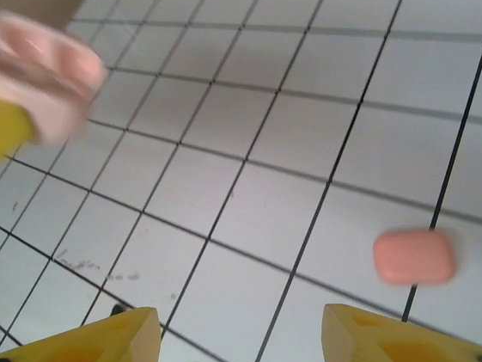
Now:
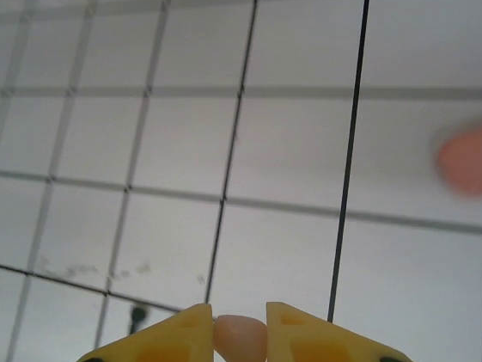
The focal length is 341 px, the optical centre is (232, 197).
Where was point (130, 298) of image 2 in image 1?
[116, 298]
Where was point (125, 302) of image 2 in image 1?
[113, 300]
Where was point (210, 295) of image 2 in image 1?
[175, 311]
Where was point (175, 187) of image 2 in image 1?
[176, 220]
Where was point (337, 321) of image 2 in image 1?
[265, 358]
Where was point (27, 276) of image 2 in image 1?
[49, 260]
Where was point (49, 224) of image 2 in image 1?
[77, 225]
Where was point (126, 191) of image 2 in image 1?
[141, 213]
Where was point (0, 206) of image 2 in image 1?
[47, 202]
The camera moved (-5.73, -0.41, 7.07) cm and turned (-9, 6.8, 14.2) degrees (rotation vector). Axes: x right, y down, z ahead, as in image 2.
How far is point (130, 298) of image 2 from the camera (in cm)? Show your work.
In image 1: (116, 298)
Lens distortion: small
With the camera's turn undone = (116, 298) rotated by (9, -6.8, -14.2) degrees = (97, 276)
Parallax in x = 97 - 130 = -33 px
Pixels from centre = 97 - 232 = -135 px
Depth = (focal length * move right - pixels from centre * move ahead) / parallax = (341 * (-5.73) - (-135) * 7.07) / (-33) = (-1953.93 - (-954.45)) / (-33) = -999.48 / (-33) = 30.3 cm
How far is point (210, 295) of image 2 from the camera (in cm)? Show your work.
In image 1: (175, 311)
Lens distortion: small
With the camera's turn undone = (175, 311) rotated by (9, -6.8, -14.2) degrees = (159, 271)
Parallax in x = 159 - 210 = -51 px
Pixels from centre = 159 - 232 = -73 px
Depth = (focal length * move right - pixels from centre * move ahead) / parallax = (341 * (-5.73) - (-73) * 7.07) / (-51) = (-1953.93 - (-516.11)) / (-51) = -1437.82 / (-51) = 28.2 cm
